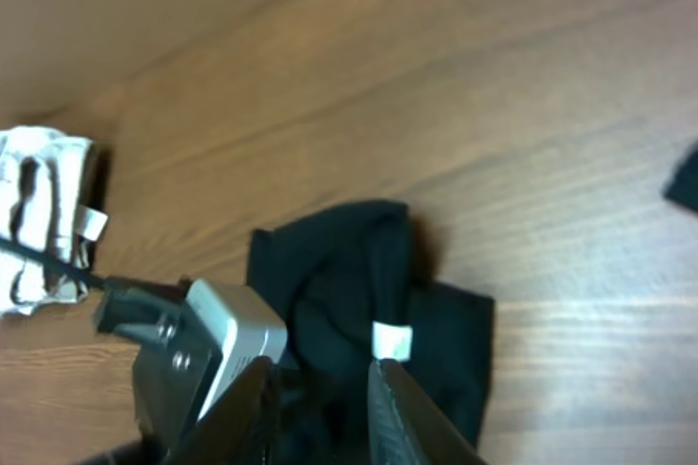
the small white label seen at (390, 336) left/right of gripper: right
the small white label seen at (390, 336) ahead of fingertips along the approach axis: 22 cm
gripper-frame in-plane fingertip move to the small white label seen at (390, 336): right 5 cm and down 17 cm
